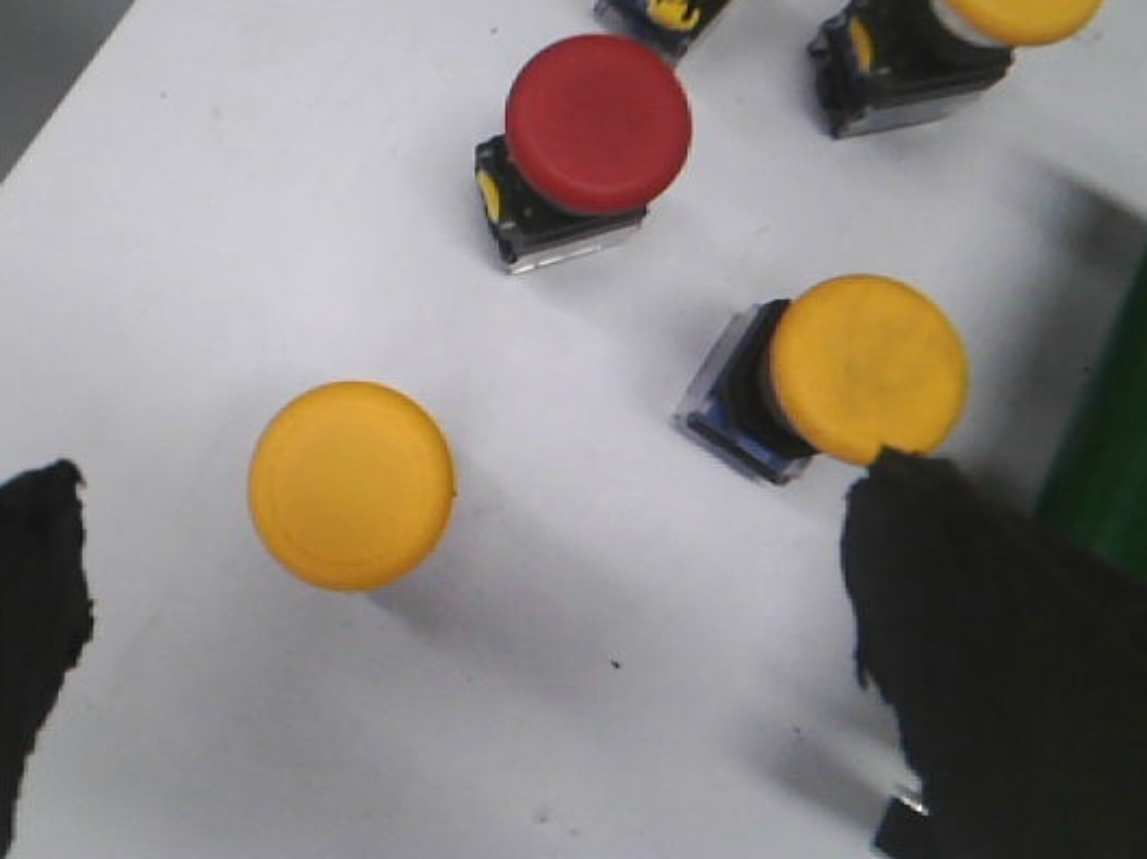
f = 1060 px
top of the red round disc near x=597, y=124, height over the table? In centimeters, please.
Its top is 7.5 cm up.
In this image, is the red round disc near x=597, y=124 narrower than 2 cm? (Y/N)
N
